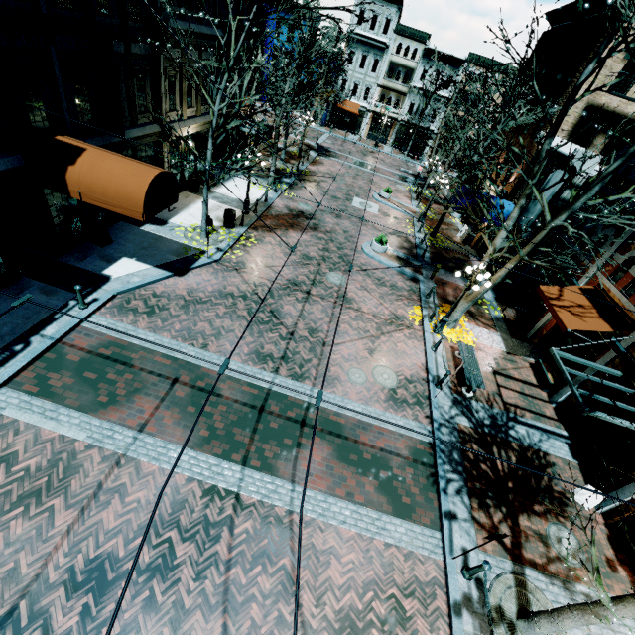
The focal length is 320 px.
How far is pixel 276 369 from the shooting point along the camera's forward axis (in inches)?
423

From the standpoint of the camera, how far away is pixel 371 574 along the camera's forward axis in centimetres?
714

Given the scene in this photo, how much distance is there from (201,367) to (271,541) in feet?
17.1

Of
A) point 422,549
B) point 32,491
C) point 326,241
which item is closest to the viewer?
point 32,491

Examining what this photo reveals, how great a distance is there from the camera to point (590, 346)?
12.8 metres

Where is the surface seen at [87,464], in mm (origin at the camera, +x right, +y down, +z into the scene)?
(-5284, 3390, 7305)

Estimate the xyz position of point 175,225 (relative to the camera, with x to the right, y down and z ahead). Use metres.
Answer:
(-6.94, -4.47, 15.47)

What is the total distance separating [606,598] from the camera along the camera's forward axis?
560 cm

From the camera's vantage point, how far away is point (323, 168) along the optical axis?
2939 cm

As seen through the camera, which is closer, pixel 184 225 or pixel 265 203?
pixel 184 225

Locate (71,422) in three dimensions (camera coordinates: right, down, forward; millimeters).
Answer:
(-6109, 2604, 7898)

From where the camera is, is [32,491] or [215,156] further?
[215,156]

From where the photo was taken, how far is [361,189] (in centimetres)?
2767

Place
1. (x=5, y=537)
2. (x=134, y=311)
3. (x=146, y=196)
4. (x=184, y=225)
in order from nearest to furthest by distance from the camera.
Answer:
(x=5, y=537) < (x=146, y=196) < (x=134, y=311) < (x=184, y=225)

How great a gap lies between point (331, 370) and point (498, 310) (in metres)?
11.5

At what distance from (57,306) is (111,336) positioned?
2111 mm

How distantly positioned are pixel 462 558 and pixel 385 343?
23.9 ft

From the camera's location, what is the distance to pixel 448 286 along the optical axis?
18141 millimetres

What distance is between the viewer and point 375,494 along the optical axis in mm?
8484

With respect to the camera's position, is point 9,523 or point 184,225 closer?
point 9,523

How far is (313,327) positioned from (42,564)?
942 centimetres

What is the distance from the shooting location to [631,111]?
17.2 m

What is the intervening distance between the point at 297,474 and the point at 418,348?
7.58 meters
